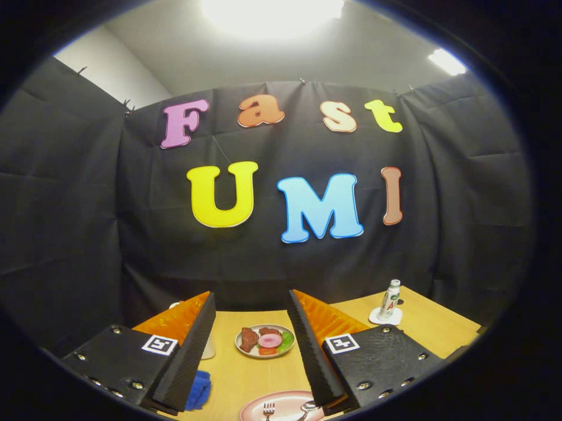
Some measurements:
the surface at (146, 147) depth estimate	854 mm
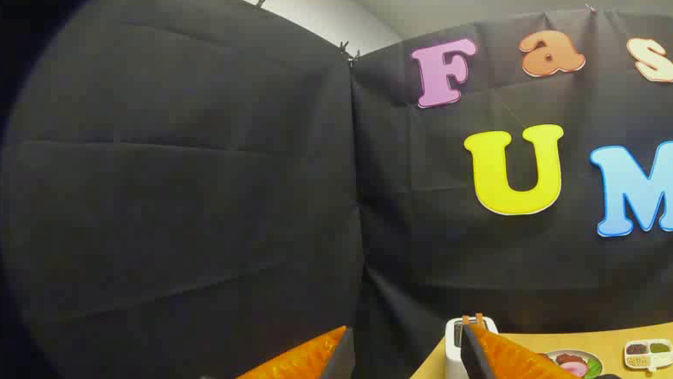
the surface at (514, 310) depth estimate	728 mm
